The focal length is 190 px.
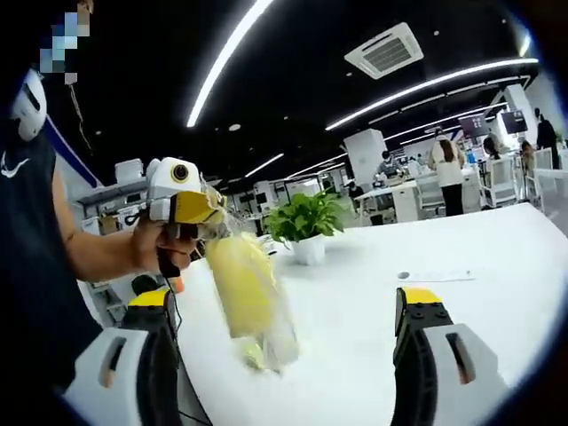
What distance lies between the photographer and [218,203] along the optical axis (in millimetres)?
136

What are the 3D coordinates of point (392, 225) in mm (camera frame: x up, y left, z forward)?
(-95, -624, 958)

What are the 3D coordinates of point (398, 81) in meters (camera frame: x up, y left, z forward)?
(2.354, -2.082, 2.341)

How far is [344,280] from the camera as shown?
1.915 ft

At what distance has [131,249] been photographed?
0.688ft

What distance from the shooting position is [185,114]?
2.448m

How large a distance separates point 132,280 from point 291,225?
4.585 ft

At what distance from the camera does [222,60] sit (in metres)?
1.468

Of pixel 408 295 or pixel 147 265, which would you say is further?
pixel 147 265

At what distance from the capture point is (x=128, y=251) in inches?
8.26

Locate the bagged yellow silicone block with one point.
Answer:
(242, 286)

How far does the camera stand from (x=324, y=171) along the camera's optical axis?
19.501 ft

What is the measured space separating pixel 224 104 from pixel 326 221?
2721 millimetres

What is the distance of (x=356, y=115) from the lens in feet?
12.198

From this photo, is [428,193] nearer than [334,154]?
Yes

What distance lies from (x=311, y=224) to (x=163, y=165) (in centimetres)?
64.6

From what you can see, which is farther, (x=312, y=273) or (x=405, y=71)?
(x=405, y=71)

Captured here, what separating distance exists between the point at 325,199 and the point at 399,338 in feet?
2.565
